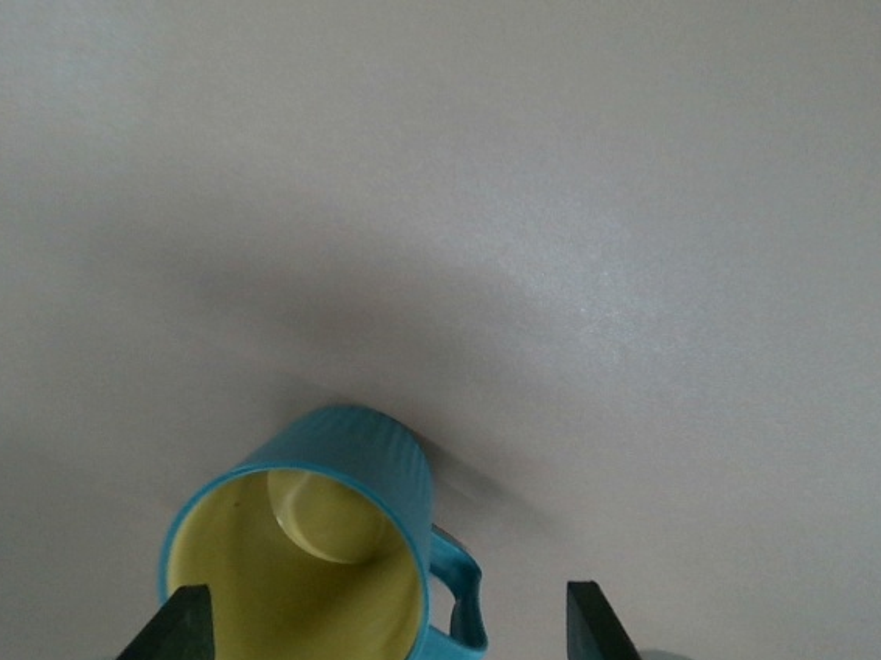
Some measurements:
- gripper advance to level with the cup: 108 millimetres
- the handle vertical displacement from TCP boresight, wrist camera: down by 34 millimetres
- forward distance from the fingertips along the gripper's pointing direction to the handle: 25 millimetres
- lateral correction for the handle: right
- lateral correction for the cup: left
